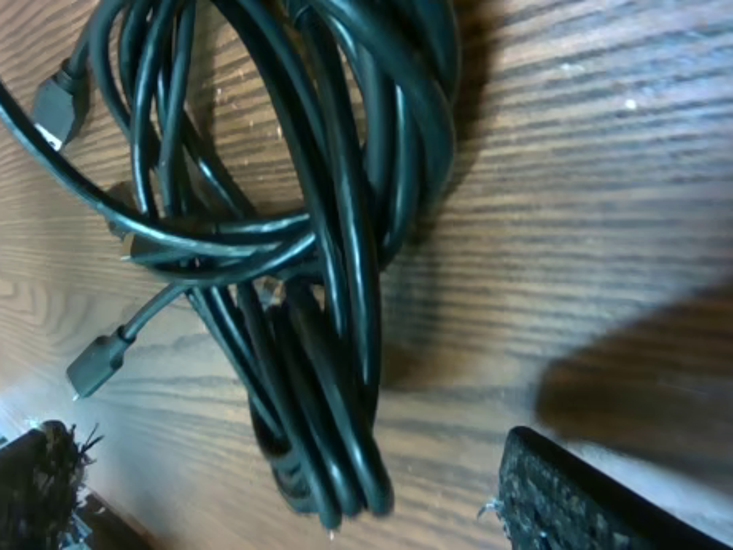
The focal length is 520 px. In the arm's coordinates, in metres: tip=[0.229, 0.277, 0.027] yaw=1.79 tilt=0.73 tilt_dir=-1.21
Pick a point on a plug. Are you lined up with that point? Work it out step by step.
Plug: pixel (62, 94)
Going straight down, the gripper lands at: (296, 449)
Error right in the image ≈ -0.133 m
Error up in the image ≈ 0.040 m
Image right, in the arm's axes = (cos(yaw), sin(yaw)) = (cos(1.79), sin(1.79)) = (-0.217, 0.976)
Image up, in the arm's axes = (-sin(yaw), cos(yaw)) = (-0.976, -0.217)
Move = error right × image right + error up × image up = -0.133 × (-0.217, 0.976) + 0.040 × (-0.976, -0.217) = (-0.010, -0.138) m
Goal = tip + move = (0.229, 0.277) + (-0.010, -0.138) = (0.219, 0.139) m
Distance to move = √((-0.010)² + (-0.138)²) = 0.138 m
Lined up (within 0.02 m)? 0.138 ≥ 0.02, so no
